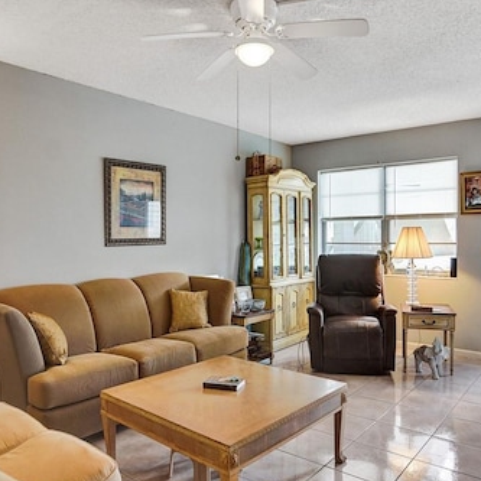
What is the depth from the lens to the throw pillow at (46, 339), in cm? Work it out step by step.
Opposite edges: (39, 313), (59, 366)
Real span across the line of sight ≈ 37.5 cm
Span in pixels = √((59 - 39)² + (366 - 313)²) = 57 px
Focal length ≈ 450 px
Distance from the camera = focal length × real span / span in pixels = 450 × 37.5 / 57 = 296.1 cm
